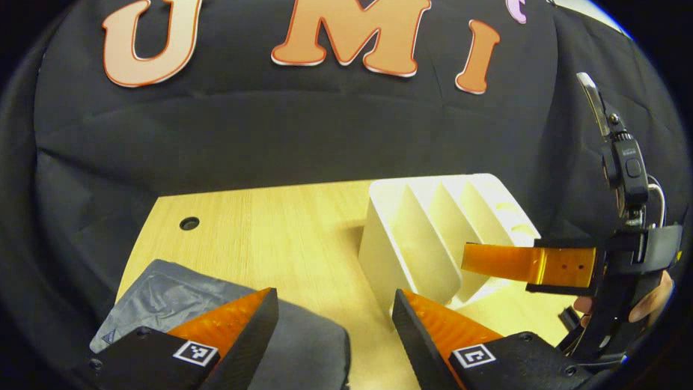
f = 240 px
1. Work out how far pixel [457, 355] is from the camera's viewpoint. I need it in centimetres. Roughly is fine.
6 cm
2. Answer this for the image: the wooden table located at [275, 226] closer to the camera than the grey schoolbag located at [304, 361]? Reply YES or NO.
NO
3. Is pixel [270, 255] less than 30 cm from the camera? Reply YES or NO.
NO
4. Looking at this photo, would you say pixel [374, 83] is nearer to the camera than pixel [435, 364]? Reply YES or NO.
NO
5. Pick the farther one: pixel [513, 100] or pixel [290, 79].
pixel [513, 100]
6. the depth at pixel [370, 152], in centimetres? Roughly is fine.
74 cm
